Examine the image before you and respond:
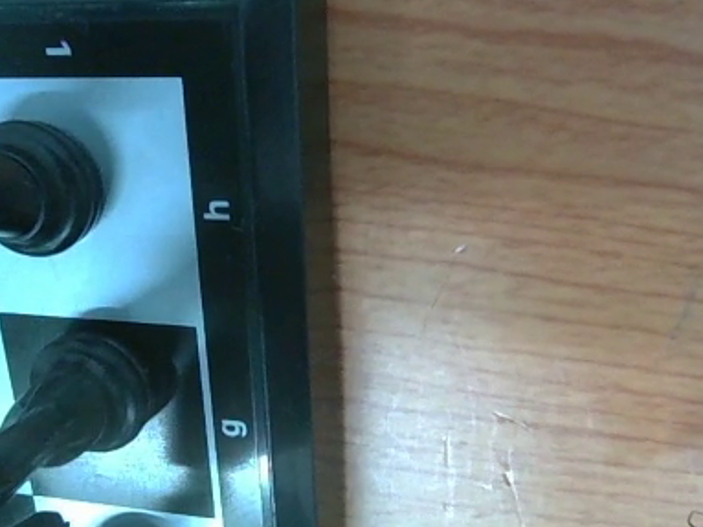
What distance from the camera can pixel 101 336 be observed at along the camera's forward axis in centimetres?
10.2

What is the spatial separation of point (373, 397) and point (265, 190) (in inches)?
1.62

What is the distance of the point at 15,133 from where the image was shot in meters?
0.09

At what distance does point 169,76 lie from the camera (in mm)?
91

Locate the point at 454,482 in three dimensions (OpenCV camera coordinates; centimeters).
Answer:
(1.7, 3.6, 11.7)

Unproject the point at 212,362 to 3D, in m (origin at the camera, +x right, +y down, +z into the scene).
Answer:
(-0.020, 0.014, 0.101)

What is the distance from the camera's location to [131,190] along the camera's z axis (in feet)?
0.32

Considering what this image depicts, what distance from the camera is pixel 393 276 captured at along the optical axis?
0.11 m

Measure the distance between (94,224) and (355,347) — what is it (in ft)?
0.14

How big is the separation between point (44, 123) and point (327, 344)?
0.05m

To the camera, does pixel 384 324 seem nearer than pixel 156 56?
No

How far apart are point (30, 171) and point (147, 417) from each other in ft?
0.12

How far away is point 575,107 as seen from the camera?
0.10 metres

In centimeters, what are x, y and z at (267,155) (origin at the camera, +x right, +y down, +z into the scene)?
(-1.1, -1.3, 9.2)

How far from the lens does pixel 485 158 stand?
3.98 inches

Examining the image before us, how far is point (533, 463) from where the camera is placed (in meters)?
0.11

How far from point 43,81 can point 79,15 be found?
0.01 m

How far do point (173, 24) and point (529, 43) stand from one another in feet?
0.15

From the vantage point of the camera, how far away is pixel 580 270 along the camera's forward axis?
102mm

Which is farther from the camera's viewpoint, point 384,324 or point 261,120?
point 384,324
